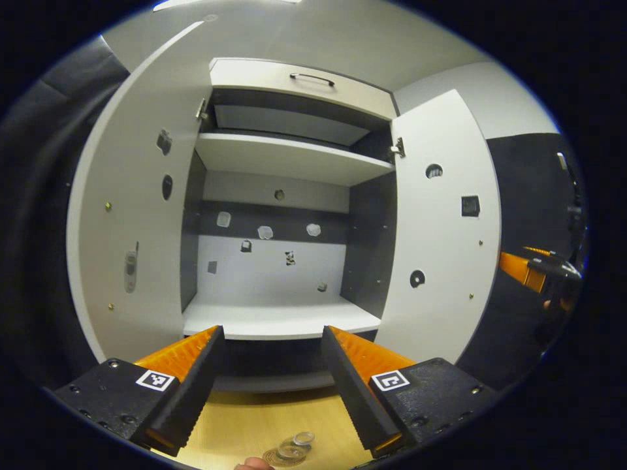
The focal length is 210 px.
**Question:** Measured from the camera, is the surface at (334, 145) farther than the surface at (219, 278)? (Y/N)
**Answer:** Y

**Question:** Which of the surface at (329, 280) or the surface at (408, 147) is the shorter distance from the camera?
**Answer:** The closer one is the surface at (408, 147).

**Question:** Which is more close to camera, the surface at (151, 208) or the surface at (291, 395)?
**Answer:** The surface at (151, 208) is nearer.

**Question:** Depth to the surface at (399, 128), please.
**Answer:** I'd say 43.7 centimeters.

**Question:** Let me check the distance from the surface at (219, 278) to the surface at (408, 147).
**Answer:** About 64.4 centimeters apart.

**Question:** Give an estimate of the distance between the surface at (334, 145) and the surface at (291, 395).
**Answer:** ~90.2 centimeters

